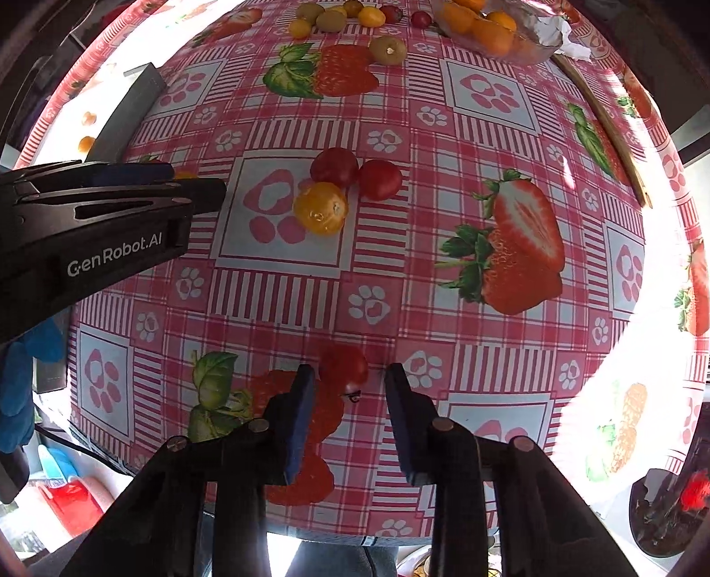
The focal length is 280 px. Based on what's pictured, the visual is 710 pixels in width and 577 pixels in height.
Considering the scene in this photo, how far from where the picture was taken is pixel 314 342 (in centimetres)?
12.8

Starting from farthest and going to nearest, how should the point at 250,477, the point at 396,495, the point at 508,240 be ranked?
the point at 508,240 → the point at 396,495 → the point at 250,477

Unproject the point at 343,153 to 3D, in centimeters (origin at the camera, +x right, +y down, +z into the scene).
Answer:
(-0.6, -6.7, 12.5)

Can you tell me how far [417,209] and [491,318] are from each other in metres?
0.067

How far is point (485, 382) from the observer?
0.123 m

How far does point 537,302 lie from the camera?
0.129m

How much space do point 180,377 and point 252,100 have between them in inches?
7.22

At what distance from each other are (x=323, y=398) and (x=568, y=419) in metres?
0.150

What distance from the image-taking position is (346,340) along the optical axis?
128 mm

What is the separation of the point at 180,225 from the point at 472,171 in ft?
0.488

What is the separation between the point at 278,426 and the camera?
0.075 metres

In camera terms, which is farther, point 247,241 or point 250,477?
point 247,241

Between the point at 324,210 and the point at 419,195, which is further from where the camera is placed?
the point at 419,195

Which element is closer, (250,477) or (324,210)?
(250,477)

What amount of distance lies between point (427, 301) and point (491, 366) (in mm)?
48

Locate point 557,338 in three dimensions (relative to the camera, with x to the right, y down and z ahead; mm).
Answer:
(117, 27, 126)

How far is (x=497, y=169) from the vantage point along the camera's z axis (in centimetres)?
14.1

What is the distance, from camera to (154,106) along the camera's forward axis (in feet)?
0.510

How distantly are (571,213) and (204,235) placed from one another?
0.750ft

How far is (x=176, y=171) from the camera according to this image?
0.471 feet

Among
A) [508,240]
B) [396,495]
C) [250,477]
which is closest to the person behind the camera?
[250,477]

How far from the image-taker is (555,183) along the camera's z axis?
0.461ft

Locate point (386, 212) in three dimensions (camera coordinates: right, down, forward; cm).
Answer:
(1.6, -3.8, 13.7)
